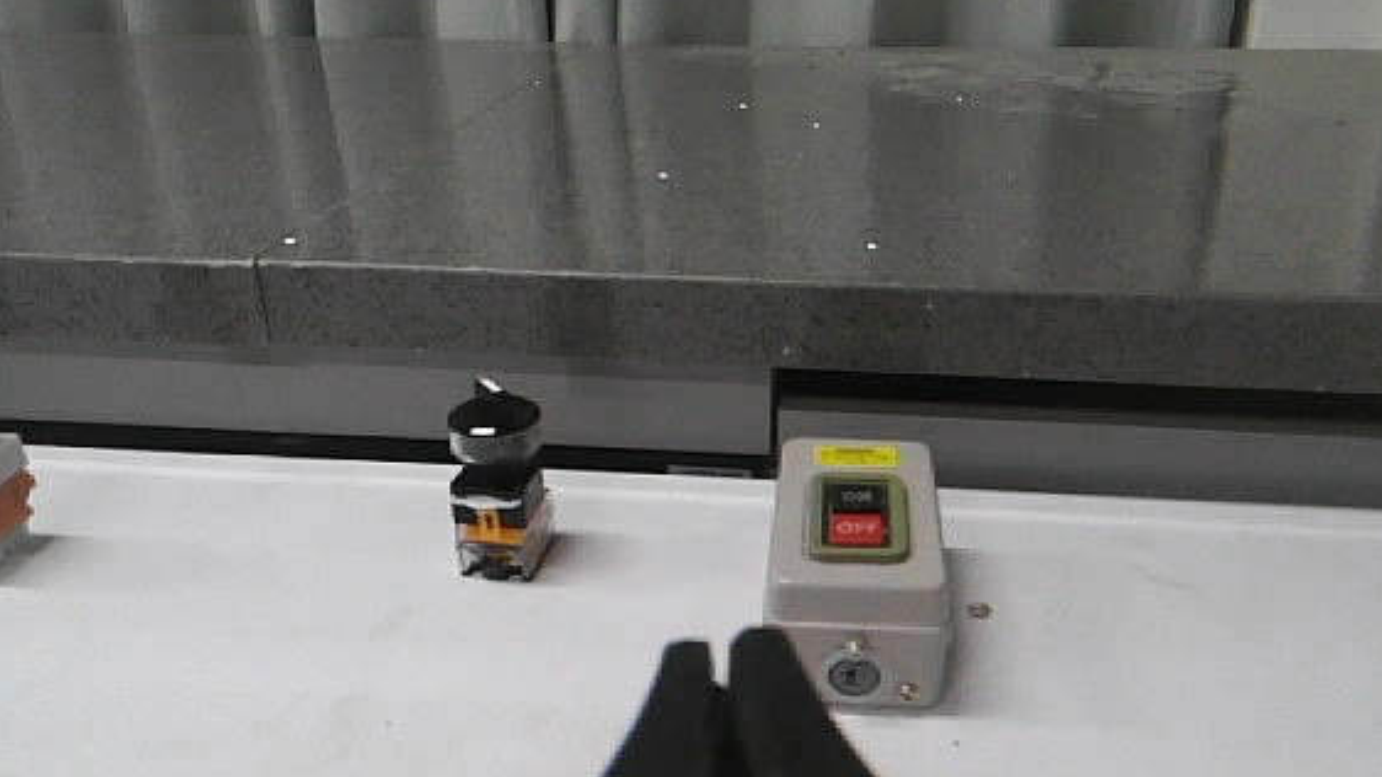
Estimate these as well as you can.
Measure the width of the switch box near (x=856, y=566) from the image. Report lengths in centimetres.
5.6

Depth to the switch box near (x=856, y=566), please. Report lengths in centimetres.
38.7

